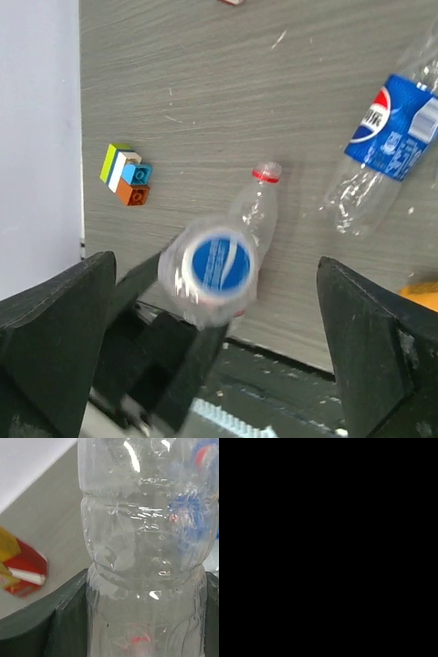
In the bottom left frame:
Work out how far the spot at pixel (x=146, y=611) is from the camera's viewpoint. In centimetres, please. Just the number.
11.3

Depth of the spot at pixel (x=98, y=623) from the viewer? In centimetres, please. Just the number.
12.1

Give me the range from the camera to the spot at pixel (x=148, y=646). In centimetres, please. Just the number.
11.7

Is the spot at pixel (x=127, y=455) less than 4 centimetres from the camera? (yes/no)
no

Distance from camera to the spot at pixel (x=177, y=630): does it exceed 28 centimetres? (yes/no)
no

